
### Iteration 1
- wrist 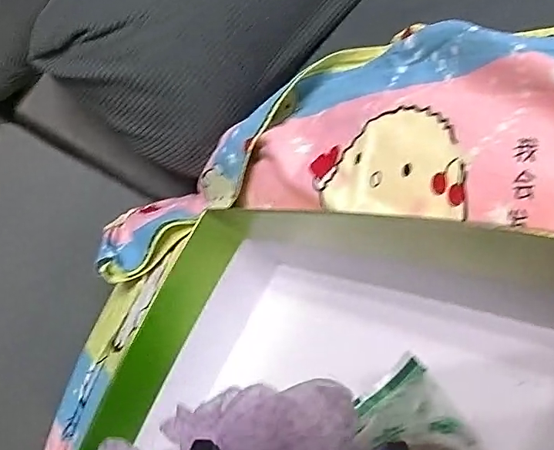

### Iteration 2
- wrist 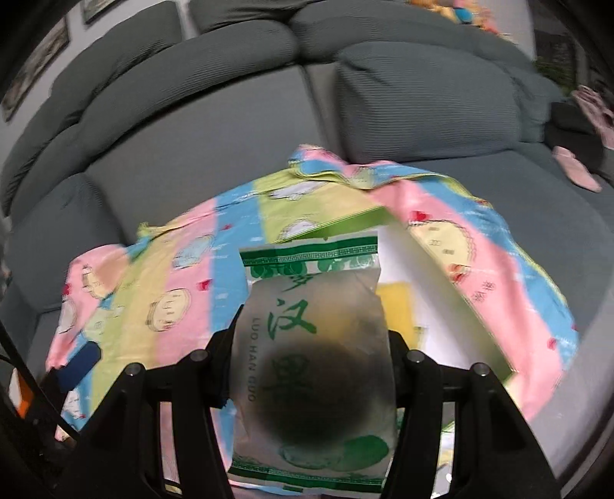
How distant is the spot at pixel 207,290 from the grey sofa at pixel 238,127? Taking depth into account, the grey sofa at pixel 238,127 and the spot at pixel 207,290 are 454 millimeters apart.
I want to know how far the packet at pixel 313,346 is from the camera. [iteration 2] Seen from the camera, the packet at pixel 313,346 lies at a depth of 67 millimeters.
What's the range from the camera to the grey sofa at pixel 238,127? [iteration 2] The photo places the grey sofa at pixel 238,127 at a depth of 570 millimeters.
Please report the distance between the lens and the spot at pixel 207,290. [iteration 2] The range from the camera to the spot at pixel 207,290 is 375 millimeters.
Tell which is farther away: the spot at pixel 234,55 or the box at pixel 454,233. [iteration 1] Out of the spot at pixel 234,55 and the box at pixel 454,233, the one further from the camera is the spot at pixel 234,55.
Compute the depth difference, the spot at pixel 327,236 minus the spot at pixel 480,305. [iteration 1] Depth-wise, the spot at pixel 327,236 exceeds the spot at pixel 480,305 by 36 millimeters.
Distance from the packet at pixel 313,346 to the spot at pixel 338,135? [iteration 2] Between the spot at pixel 338,135 and the packet at pixel 313,346, the distance is 692 millimeters.
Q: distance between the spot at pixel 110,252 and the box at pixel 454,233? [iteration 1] In the real scene, the spot at pixel 110,252 and the box at pixel 454,233 are separated by 492 millimeters, point to point.
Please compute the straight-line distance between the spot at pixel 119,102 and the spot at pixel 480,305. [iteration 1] Between the spot at pixel 119,102 and the spot at pixel 480,305, the distance is 502 millimeters.
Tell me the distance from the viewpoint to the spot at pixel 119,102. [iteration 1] The estimated depth of the spot at pixel 119,102 from the camera is 559 millimeters.
